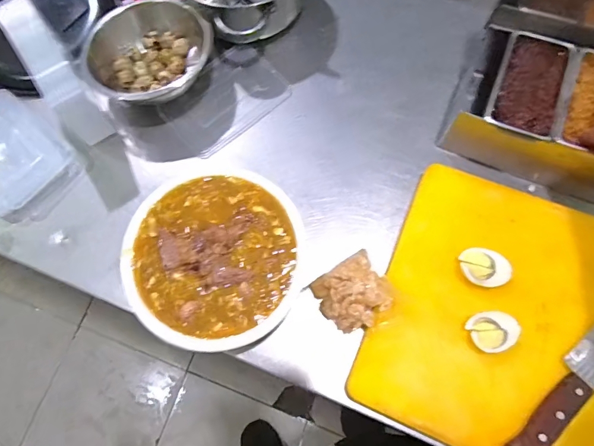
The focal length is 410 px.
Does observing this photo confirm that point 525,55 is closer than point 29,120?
Yes

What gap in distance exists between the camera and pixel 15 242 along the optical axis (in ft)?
1.757

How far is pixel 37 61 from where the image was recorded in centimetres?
47.0

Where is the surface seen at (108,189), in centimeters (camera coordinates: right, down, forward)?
(-25.9, -4.5, 55.1)

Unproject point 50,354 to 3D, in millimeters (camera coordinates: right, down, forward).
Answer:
(-849, 451, 1369)

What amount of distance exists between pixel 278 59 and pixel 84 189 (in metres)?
0.337

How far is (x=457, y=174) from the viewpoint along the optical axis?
0.530 m

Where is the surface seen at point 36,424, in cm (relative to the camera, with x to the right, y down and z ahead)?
(-86.5, 66.9, 131.6)

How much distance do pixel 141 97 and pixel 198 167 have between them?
0.393 ft

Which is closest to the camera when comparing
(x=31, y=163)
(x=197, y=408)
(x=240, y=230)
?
(x=240, y=230)

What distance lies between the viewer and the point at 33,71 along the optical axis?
465 mm

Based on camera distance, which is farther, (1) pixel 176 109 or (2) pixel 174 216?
(1) pixel 176 109

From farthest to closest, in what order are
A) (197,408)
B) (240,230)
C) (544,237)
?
(197,408) > (544,237) > (240,230)

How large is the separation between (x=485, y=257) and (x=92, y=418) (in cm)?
135.8

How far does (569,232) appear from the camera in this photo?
1.646 ft

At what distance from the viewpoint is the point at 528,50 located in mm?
522

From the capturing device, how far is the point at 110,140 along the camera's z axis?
575 mm

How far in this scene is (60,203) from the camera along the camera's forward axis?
550 mm

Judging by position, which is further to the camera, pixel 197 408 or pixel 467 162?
pixel 197 408

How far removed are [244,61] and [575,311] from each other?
529mm

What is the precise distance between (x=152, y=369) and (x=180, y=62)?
1.078 metres

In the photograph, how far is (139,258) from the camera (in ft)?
1.468

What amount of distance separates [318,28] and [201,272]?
0.417 meters
